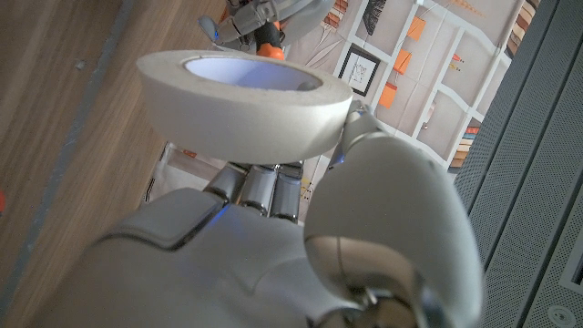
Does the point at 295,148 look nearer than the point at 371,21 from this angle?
Yes

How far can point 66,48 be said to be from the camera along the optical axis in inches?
9.41

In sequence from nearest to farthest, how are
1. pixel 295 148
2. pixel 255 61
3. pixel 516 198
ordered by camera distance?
1. pixel 295 148
2. pixel 255 61
3. pixel 516 198

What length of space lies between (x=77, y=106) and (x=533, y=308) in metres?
1.583

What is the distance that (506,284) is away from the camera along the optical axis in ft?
3.215

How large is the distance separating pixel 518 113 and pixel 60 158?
1995 millimetres

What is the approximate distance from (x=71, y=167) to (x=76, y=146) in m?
0.033

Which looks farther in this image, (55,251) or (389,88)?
(389,88)

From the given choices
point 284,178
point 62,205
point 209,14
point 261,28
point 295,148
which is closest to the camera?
point 295,148

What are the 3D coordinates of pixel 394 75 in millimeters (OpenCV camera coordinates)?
(297, -265, 604)

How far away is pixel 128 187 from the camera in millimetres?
465

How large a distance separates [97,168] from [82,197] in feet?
0.168

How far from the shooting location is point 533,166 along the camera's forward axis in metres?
1.078

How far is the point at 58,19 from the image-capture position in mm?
220

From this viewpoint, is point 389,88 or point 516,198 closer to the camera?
point 389,88

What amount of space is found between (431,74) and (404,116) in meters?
0.141

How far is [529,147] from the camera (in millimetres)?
1127

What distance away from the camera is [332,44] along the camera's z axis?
576 mm

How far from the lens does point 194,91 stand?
76 mm

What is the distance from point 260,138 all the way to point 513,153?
170.5 cm

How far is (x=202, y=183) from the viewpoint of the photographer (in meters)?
0.570

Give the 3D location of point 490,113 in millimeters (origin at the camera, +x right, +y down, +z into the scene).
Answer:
(1295, -354, 1341)

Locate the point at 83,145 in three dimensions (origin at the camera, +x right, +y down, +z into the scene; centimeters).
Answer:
(-32.5, -3.7, 31.0)
